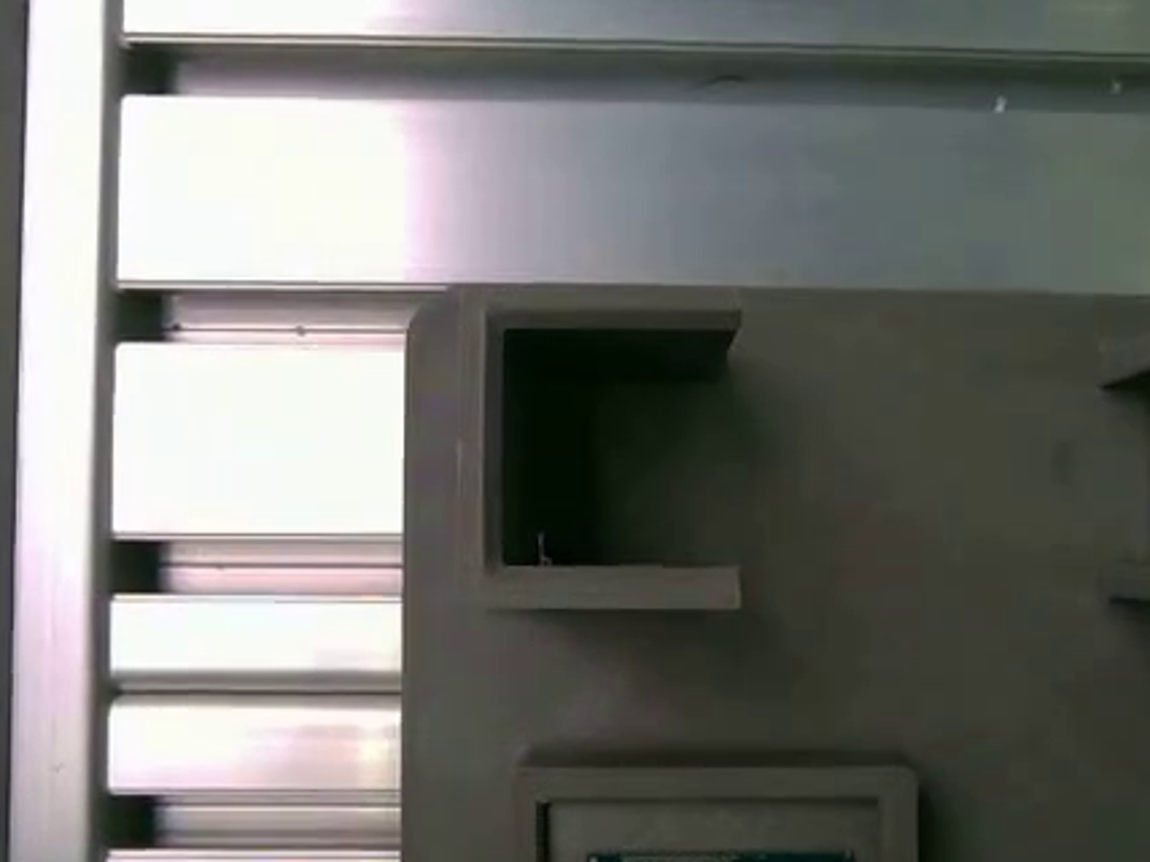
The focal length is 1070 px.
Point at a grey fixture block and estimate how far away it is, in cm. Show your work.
Pixel: (583, 812)
Edges: (518, 829), (917, 829)
Size in the image = 917 - 518 = 399 px
True size ≈ 5.7 cm
Distance = focal length * true size / size in the image = 1070 * 5.7 / 399 = 15.3 cm
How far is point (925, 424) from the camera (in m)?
0.165
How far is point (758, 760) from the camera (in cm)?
16.2
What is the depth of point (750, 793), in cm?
15.3
